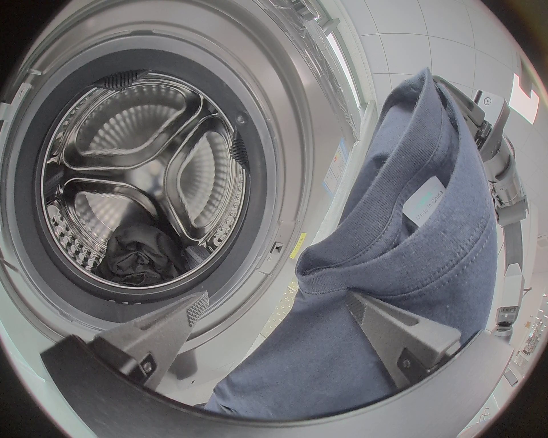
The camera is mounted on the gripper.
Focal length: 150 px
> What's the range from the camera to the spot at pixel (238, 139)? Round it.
Somewhere near 18 cm.
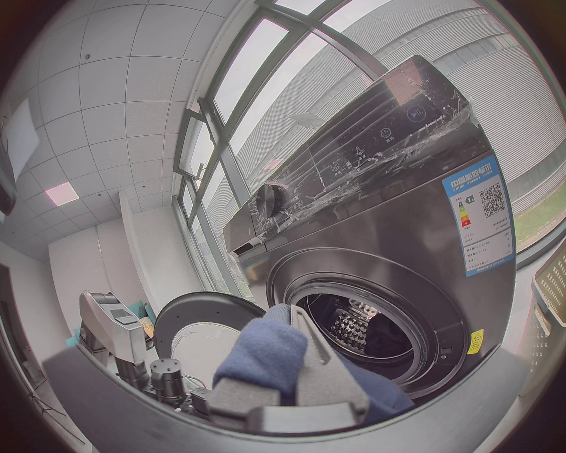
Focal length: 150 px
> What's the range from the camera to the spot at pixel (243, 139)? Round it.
Somewhere near 144 cm.
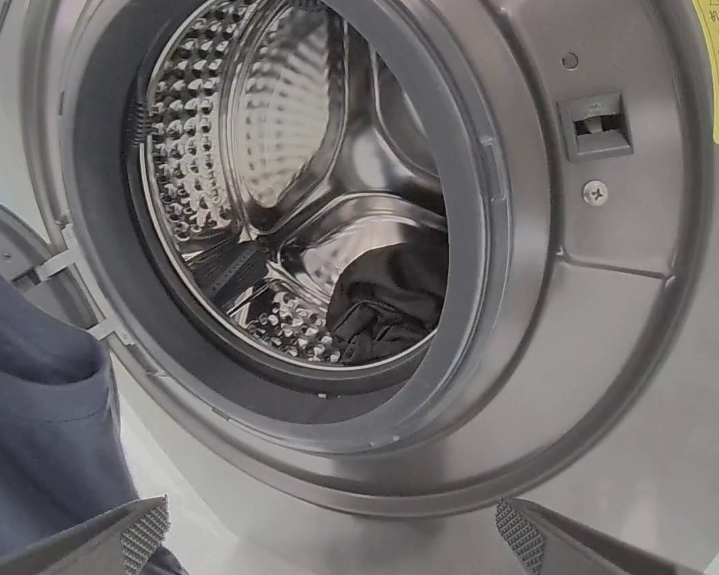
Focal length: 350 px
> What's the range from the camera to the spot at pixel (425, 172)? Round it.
Somewhere near 40 cm.
